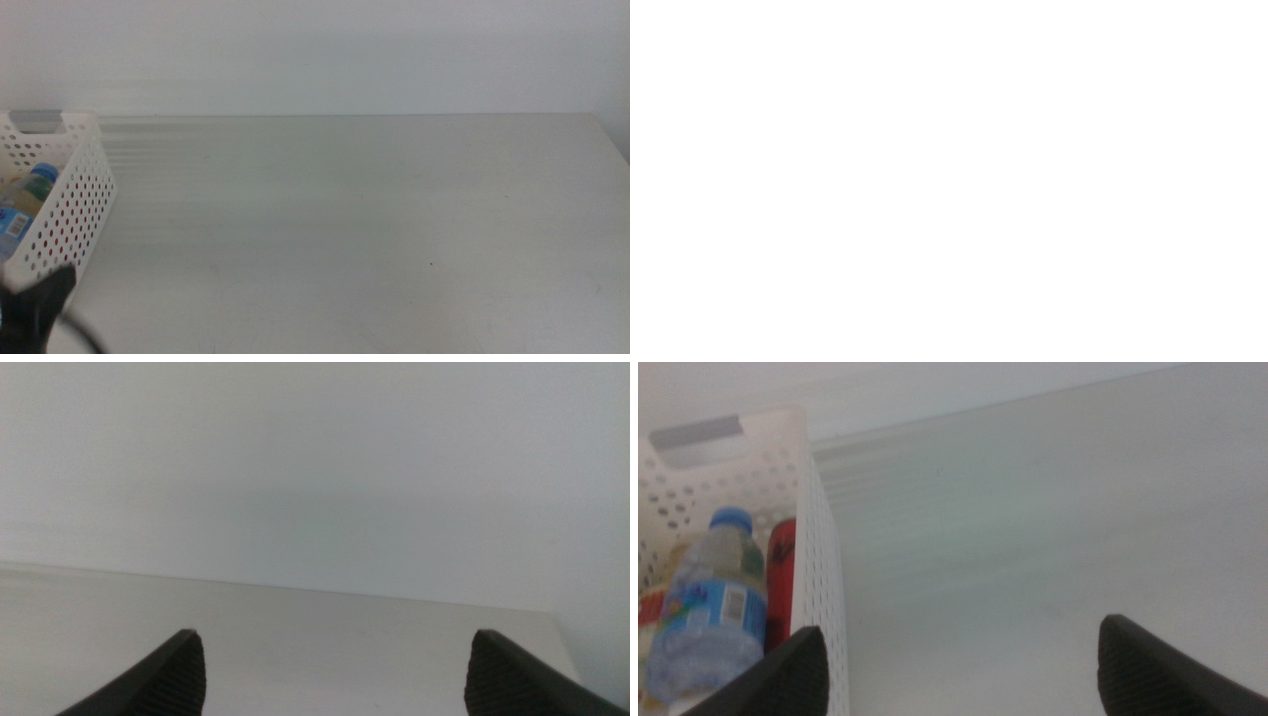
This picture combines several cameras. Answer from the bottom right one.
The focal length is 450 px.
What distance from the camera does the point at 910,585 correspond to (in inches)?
16.30

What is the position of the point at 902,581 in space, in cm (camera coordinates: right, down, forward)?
(-4.7, 4.1, 41.9)

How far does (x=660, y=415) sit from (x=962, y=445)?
0.367 meters

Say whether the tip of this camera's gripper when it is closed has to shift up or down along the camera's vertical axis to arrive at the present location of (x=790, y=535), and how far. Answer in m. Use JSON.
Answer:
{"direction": "up", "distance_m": 0.034}

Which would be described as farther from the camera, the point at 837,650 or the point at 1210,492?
the point at 1210,492

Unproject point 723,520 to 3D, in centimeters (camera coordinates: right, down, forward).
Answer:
(-18.7, -1.5, 36.7)

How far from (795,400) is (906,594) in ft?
1.027

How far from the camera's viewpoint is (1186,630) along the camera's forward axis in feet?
1.142

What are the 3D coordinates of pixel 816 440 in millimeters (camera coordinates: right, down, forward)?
(-184, -134, 606)

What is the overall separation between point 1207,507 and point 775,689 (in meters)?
0.456

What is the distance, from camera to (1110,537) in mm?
426

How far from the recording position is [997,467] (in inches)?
20.73

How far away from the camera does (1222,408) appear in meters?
0.555

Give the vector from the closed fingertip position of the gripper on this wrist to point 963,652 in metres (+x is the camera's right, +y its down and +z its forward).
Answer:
(0.005, 0.061, 0.239)

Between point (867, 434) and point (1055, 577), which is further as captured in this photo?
point (867, 434)

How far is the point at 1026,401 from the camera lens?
625 mm

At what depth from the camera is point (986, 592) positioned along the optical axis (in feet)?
1.308

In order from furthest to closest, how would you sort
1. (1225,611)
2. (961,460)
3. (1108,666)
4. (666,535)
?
1. (961,460)
2. (666,535)
3. (1225,611)
4. (1108,666)

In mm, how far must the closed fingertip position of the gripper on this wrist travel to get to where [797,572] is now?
142

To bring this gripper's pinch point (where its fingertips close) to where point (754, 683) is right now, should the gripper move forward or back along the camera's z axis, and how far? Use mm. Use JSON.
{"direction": "back", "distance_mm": 32}

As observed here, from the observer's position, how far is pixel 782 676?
0.303ft

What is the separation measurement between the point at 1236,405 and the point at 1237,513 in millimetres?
206

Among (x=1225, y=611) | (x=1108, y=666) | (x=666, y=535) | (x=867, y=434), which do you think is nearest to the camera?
(x=1108, y=666)

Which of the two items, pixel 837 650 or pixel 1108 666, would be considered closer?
pixel 1108 666

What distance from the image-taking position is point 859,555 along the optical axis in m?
0.451

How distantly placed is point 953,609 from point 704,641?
0.627 ft

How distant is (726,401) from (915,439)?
9.13 inches
